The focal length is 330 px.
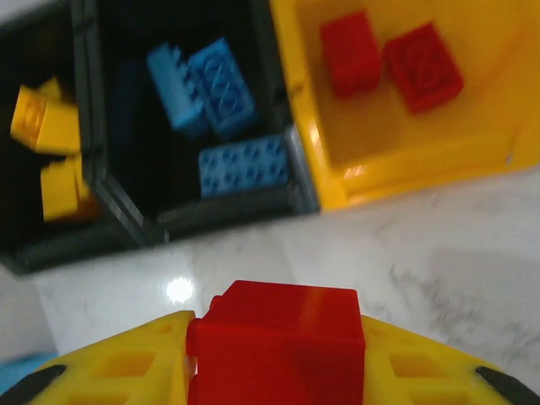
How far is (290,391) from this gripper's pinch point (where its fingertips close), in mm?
20

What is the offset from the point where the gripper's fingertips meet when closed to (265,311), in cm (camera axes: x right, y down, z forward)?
(-0.2, -1.0, -1.2)

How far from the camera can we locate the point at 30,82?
26.6cm

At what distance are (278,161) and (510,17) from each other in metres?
0.150

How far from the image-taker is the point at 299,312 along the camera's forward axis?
0.082m

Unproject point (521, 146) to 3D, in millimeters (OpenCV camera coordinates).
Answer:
(132, -31, 173)

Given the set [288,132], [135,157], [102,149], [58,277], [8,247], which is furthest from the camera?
[58,277]

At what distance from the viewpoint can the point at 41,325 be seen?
0.919 ft

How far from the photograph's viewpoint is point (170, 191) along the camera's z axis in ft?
0.834

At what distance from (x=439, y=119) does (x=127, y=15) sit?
22.9 centimetres

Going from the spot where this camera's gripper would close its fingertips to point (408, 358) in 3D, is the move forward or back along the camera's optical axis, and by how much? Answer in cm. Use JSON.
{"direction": "back", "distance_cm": 2.3}

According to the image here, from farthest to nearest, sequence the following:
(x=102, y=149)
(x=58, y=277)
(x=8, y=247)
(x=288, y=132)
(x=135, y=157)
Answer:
1. (x=58, y=277)
2. (x=8, y=247)
3. (x=135, y=157)
4. (x=102, y=149)
5. (x=288, y=132)

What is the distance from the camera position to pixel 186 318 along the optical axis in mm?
87

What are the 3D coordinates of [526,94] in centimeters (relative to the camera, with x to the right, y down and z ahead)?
(12.8, -5.5, 16.5)

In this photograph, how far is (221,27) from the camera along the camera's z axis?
26.0 centimetres

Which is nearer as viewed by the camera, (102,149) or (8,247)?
(102,149)

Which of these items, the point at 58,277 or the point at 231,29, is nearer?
the point at 231,29

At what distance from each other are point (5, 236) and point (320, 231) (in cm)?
23.8

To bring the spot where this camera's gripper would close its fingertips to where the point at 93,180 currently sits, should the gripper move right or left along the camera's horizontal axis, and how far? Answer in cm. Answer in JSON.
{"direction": "left", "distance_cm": 10.4}

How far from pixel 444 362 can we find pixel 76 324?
291 millimetres

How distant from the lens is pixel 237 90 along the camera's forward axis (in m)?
0.241

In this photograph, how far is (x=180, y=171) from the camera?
262 mm

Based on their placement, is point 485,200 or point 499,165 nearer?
point 499,165

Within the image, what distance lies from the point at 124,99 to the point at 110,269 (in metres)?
0.137

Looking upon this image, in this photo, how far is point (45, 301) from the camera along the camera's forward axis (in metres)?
0.283

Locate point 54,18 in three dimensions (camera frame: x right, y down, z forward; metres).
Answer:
(-0.148, -0.128, 0.226)

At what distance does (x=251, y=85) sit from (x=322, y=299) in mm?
207
